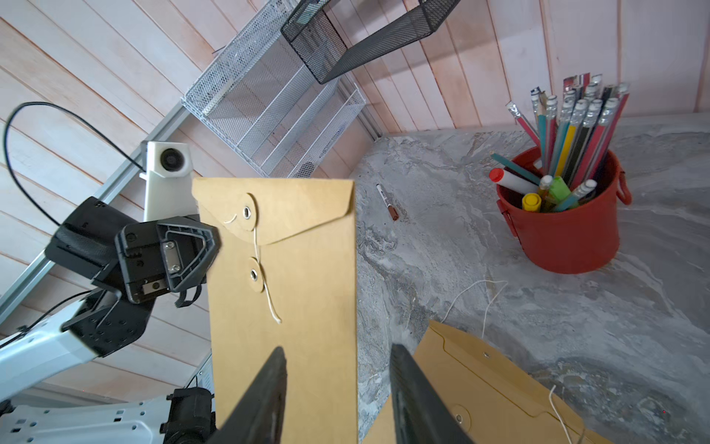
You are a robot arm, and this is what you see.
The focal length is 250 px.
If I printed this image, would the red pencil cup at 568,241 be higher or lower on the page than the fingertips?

higher

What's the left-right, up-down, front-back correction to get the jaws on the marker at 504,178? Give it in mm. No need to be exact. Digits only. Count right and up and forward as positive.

(181, 2, 207)

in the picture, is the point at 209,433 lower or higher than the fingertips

lower

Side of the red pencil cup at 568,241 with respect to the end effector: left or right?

right

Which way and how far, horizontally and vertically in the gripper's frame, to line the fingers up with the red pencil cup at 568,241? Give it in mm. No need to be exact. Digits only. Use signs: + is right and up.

(238, -48)

